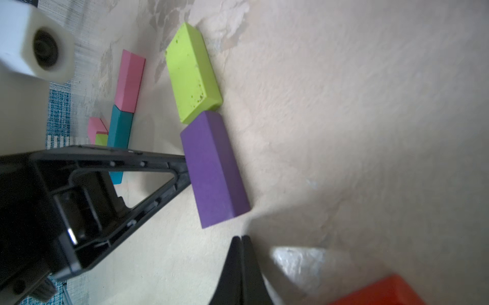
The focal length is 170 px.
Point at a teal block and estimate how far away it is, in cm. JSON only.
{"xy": [121, 119], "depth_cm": 20.2}
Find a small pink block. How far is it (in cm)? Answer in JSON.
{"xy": [131, 68], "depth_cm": 18.7}
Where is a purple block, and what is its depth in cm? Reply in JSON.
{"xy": [221, 199], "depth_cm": 9.2}
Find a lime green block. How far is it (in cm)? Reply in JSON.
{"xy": [194, 84], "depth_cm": 11.0}
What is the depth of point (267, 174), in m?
0.092
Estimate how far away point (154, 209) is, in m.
0.119
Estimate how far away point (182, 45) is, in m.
0.119
